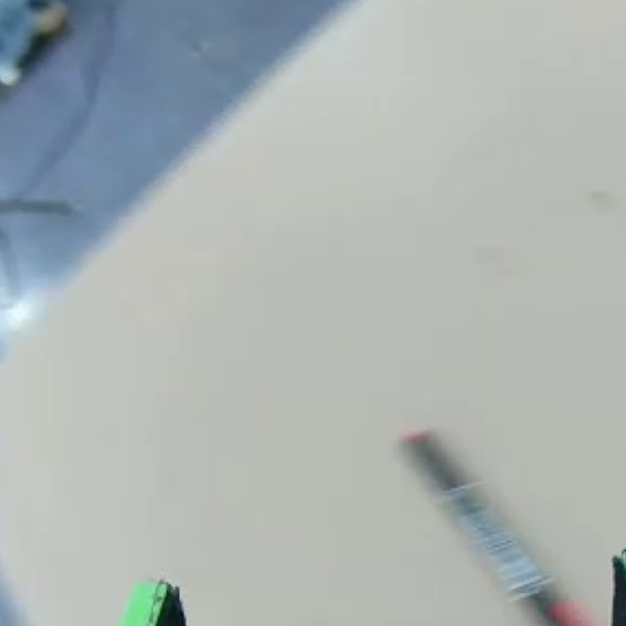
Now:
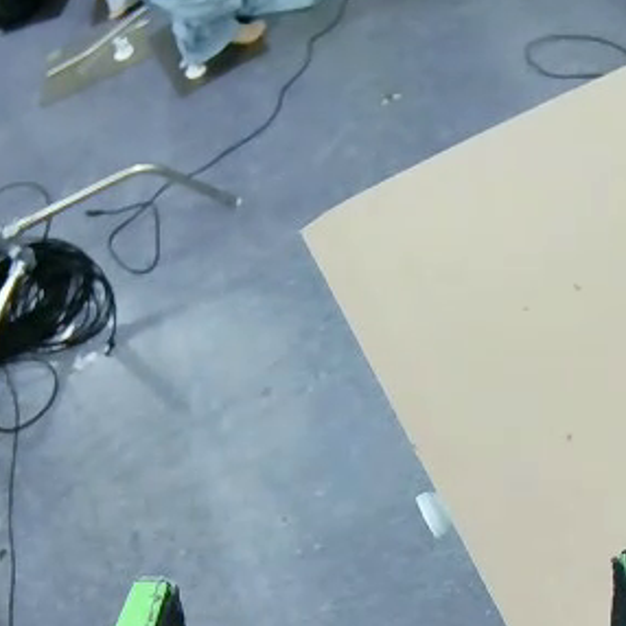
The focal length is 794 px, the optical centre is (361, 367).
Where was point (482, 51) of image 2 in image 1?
out of view
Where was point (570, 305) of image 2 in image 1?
[168, 512]
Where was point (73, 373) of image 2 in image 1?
out of view
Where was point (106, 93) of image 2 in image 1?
out of view
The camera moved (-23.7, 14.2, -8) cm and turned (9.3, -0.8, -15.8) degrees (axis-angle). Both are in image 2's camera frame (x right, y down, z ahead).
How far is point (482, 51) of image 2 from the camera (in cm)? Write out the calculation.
In image 1: out of view, so can't triangulate
Estimated depth ≈ 184.7 cm
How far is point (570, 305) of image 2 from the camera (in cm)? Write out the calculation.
In image 1: (168, 512)
Lens distortion: small
Without the rotation = (168, 512) rotated by (-9.3, 0.8, 15.8) degrees = (121, 588)
Disparity in x = 121 - 570 = -449 px
Pixels from centre = 121 - 361 = -240 px
Depth = (focal length * move right - pixels from centre * move ahead) / disparity = (794 * (-23.7) - (-240) * (-8)) / (-449) = (-18817.8 - 1920) / (-449) = -20737.8 / (-449) = 46.2 cm
